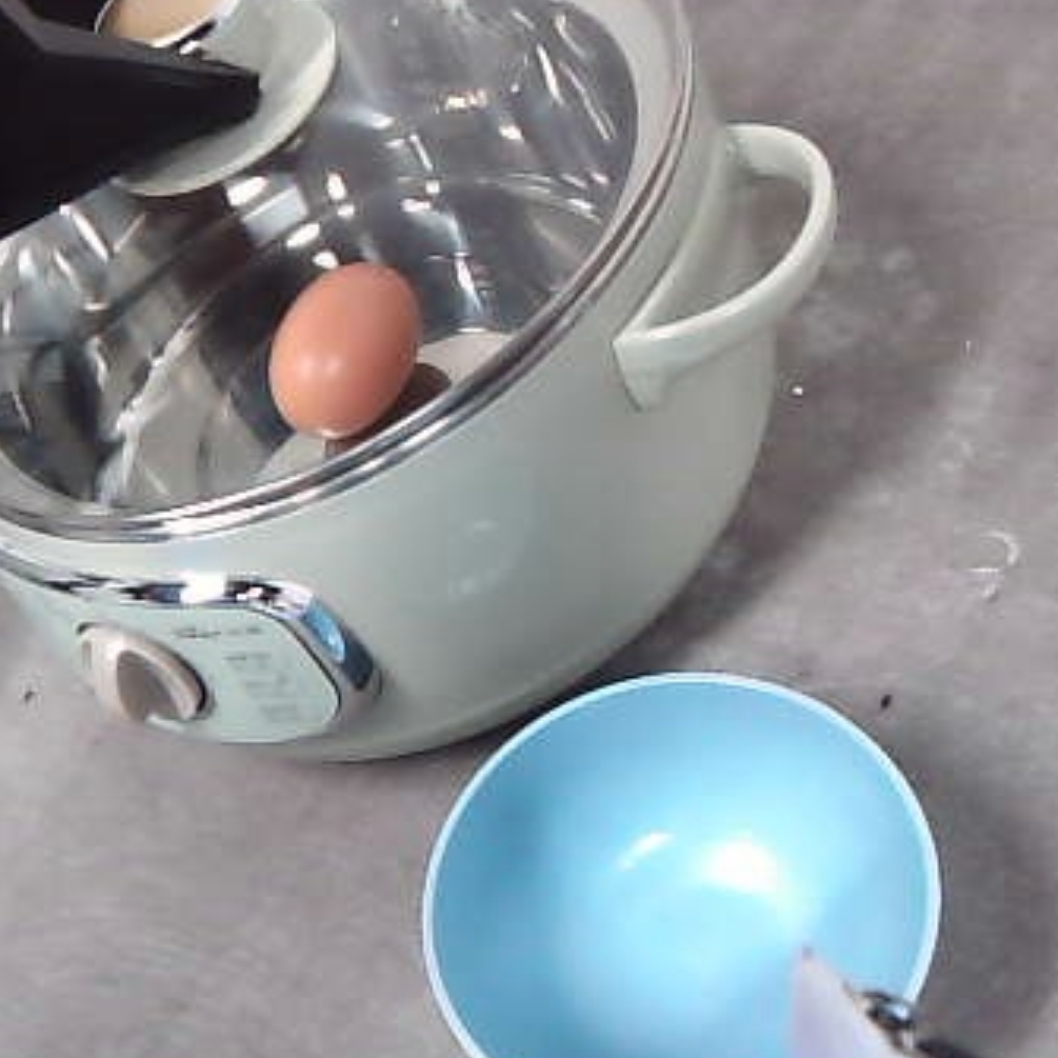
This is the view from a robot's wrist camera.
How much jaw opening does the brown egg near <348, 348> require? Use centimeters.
Maybe 4.3 centimeters.
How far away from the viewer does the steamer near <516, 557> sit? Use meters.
Depth: 0.358 meters.
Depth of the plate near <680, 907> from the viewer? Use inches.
14.9 inches or so.
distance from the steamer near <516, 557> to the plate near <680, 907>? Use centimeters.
It's about 10.4 centimeters.
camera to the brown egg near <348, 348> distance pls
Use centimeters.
42.9 centimeters or so.
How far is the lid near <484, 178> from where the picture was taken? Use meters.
0.442 meters, roughly.
